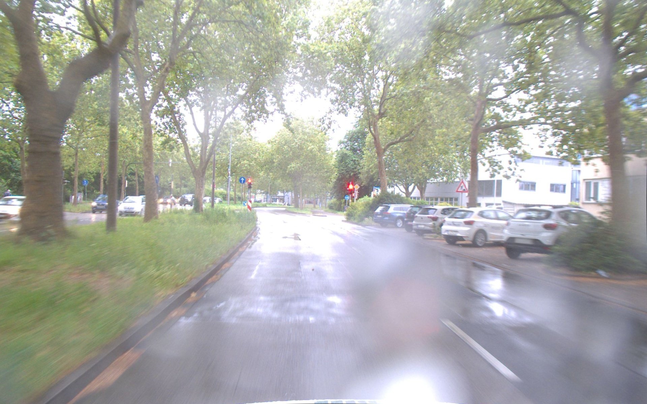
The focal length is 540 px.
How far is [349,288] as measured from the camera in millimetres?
9205

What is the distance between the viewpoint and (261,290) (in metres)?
8.81

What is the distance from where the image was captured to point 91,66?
37.8 ft

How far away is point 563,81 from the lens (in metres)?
22.4

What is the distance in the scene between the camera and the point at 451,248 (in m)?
19.4

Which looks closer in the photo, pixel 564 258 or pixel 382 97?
pixel 564 258

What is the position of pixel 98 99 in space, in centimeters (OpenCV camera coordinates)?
(-1533, -629, 3620)

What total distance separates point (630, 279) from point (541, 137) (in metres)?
18.0

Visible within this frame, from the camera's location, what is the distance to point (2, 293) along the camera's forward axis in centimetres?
526

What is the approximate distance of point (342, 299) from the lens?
7974 mm

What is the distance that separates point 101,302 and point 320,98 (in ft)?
122

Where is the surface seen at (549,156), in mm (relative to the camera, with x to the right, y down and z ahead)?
(11556, -2107, 28520)

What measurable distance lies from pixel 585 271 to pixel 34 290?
35.0 feet

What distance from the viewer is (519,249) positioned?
16317 millimetres

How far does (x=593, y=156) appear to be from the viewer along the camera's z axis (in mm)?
19284

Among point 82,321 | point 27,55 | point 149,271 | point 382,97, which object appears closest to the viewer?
point 82,321

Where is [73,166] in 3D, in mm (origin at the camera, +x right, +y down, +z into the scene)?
(-28404, -3388, 60633)

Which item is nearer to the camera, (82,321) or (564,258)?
(82,321)

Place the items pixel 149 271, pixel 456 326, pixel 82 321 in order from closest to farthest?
pixel 82 321, pixel 456 326, pixel 149 271

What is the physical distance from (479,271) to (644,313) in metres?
12.8

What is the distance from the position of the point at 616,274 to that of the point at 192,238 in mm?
9650

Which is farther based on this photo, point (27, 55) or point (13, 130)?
point (13, 130)

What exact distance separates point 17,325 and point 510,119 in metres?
27.5
